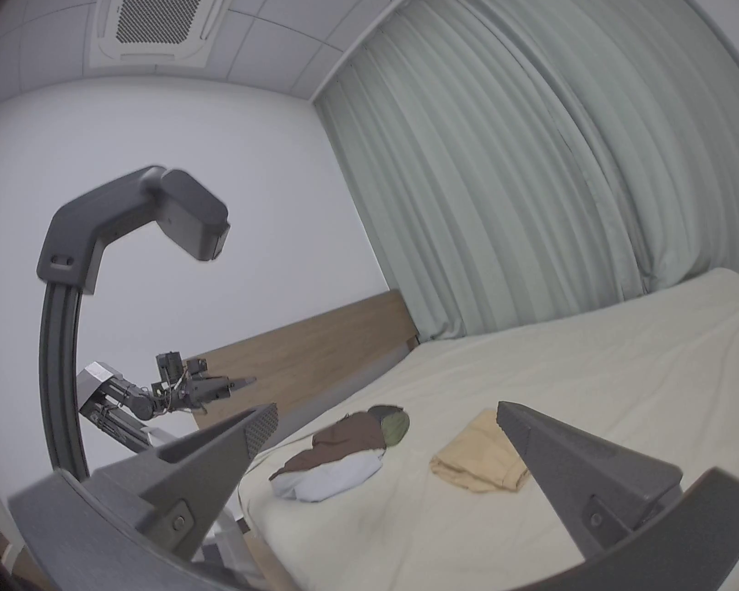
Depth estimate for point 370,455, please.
Approx. 64 centimeters.
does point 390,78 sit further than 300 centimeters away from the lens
No.
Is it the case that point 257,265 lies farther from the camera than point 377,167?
No.
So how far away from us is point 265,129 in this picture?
Approx. 153 centimeters.
